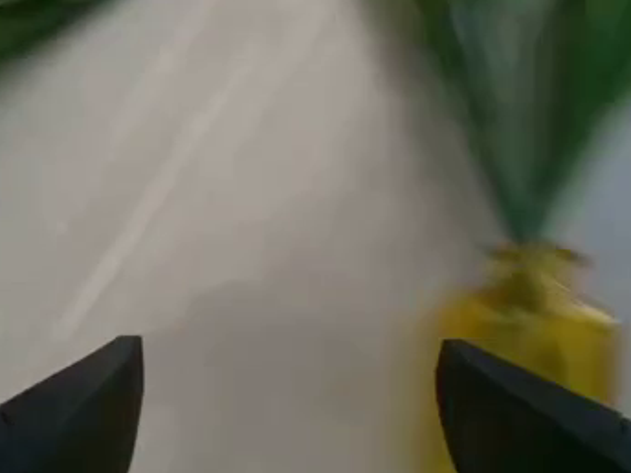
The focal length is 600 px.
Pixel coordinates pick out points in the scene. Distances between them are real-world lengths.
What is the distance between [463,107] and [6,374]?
8.67 inches

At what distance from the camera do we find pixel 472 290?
0.834 ft

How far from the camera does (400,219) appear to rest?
0.255m

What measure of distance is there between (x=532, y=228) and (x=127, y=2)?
197 millimetres

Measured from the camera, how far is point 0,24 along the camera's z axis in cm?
24.0

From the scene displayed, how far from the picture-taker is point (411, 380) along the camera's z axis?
0.805 ft

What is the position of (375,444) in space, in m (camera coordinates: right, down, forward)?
(0.023, 0.084, 0.239)

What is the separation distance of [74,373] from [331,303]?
6.63 inches

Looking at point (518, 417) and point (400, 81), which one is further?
point (400, 81)

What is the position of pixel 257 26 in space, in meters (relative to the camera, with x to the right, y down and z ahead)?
(-0.026, -0.090, 0.259)

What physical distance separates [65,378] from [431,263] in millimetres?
194

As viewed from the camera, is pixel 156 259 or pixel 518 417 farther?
pixel 156 259

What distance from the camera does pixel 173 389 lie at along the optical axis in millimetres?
231

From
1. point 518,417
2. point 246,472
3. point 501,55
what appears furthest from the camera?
point 501,55

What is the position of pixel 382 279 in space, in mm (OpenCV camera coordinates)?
(27, 18, 250)

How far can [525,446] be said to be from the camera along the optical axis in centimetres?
8.1

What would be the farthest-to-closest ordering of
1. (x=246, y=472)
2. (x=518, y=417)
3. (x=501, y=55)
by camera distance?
(x=501, y=55) → (x=246, y=472) → (x=518, y=417)

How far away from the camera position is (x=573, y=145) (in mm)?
270

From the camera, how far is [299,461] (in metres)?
0.234

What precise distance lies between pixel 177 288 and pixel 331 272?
2.50 inches

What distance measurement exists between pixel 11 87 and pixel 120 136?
0.051m

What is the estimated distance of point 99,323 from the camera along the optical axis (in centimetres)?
23.0
